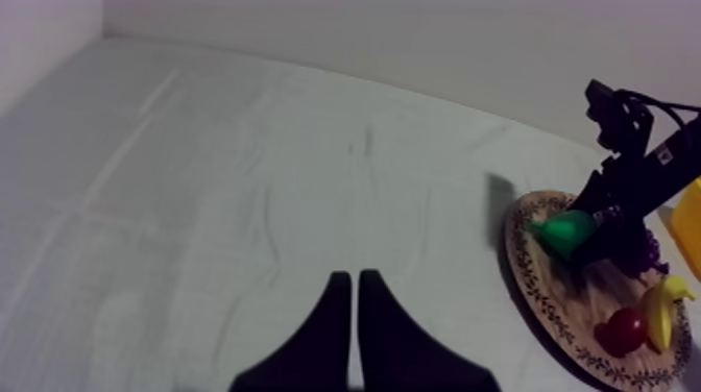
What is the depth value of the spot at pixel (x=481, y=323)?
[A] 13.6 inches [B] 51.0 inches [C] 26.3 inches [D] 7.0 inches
A
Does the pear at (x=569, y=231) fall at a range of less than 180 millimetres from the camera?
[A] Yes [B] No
B
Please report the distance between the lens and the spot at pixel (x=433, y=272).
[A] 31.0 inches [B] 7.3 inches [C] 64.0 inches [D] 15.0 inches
D
